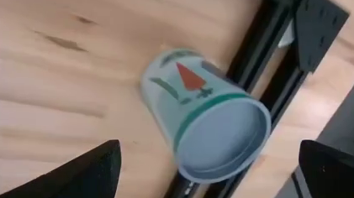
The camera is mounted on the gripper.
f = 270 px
Report the distance the green-labelled can @ [203, 114] lies ahead of the fingertips along the gripper's heading. Give it in centimeters. Round it. approximately 4 centimetres
